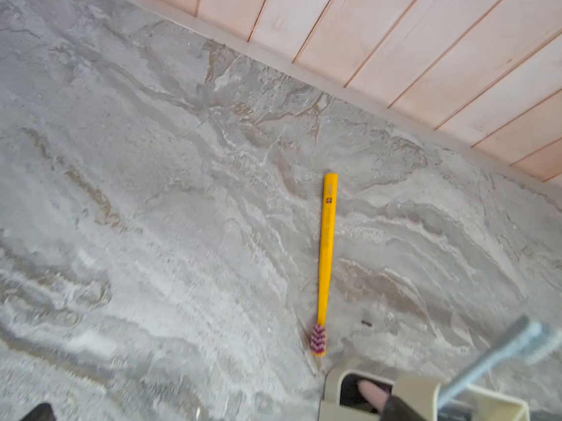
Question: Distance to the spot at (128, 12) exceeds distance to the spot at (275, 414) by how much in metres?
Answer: 0.065

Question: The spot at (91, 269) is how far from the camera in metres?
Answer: 0.240

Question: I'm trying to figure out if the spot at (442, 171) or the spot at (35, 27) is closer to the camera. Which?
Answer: spot at (35, 27)

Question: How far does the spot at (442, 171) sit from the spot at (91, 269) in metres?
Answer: 0.415

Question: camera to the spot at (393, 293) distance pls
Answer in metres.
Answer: 0.361

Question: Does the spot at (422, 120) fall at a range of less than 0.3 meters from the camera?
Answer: No.

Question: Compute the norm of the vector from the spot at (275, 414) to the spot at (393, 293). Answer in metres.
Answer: 0.168

